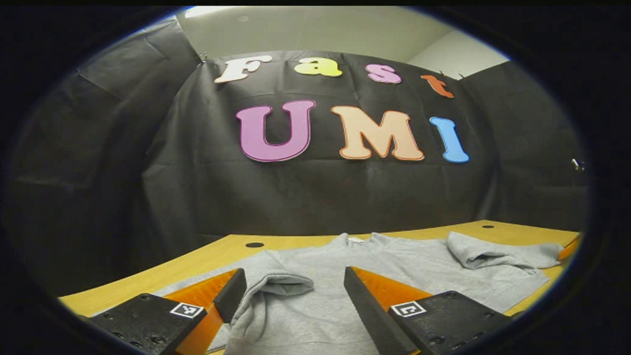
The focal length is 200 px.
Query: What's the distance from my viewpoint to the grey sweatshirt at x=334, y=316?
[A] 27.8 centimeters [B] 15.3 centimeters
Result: [B]
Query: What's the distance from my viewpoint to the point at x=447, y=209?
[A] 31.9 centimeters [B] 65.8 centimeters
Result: [B]
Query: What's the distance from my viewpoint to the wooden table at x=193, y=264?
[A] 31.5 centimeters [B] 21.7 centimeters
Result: [A]
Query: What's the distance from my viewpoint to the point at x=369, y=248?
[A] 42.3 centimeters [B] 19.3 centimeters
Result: [A]
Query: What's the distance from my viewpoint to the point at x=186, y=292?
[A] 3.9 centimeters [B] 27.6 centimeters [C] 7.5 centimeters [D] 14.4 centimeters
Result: [C]
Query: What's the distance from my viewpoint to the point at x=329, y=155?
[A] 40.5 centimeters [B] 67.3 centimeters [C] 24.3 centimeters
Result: [B]
